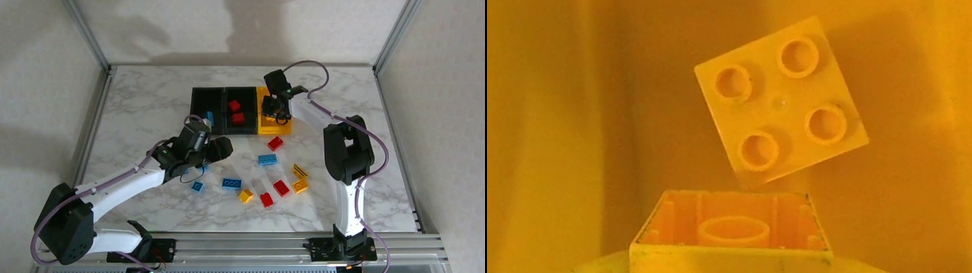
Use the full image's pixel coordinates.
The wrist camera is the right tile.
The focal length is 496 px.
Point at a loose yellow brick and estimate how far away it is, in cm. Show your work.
Pixel: (781, 98)
Edge pixels: (754, 40), (806, 167)
Apparent span = sqrt((806 - 754)^2 + (167 - 40)^2) = 137 px
Real span ≈ 3.1 cm
Depth = focal length * real span / apparent span = 496 * 3.1 / 137 = 11.2 cm
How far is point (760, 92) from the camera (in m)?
0.114
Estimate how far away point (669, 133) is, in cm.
15.6
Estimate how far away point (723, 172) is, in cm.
15.3
